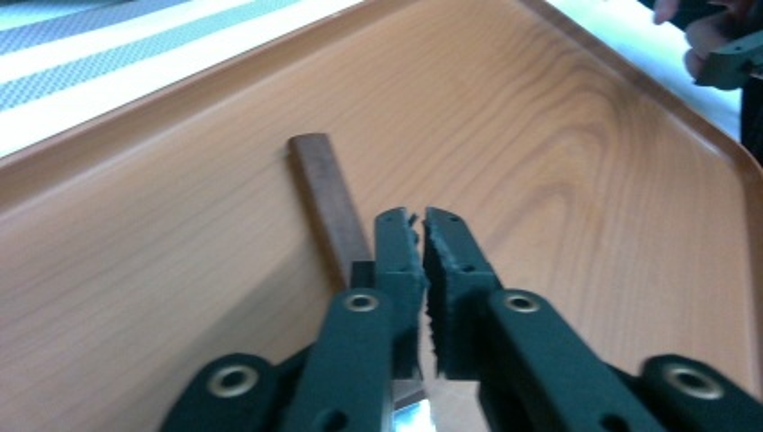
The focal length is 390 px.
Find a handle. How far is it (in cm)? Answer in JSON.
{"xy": [321, 189], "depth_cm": 14.0}
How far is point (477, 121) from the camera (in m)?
0.20
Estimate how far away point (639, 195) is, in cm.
22.2
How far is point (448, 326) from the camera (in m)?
0.08
